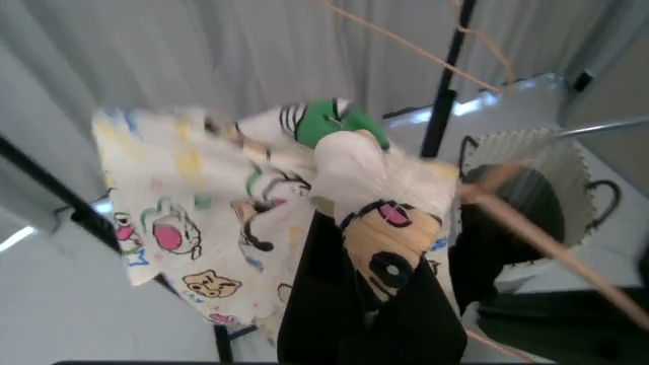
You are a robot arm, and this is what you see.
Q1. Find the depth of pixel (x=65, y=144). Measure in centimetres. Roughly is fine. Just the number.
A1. 120

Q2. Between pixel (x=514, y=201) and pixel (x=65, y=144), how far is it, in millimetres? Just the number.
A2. 1655

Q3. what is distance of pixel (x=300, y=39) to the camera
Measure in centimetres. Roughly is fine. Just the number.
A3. 123

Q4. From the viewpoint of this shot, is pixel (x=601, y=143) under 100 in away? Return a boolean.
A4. True

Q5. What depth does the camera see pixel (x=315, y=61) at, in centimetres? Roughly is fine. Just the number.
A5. 133

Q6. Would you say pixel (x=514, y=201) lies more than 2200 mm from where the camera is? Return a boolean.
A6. False

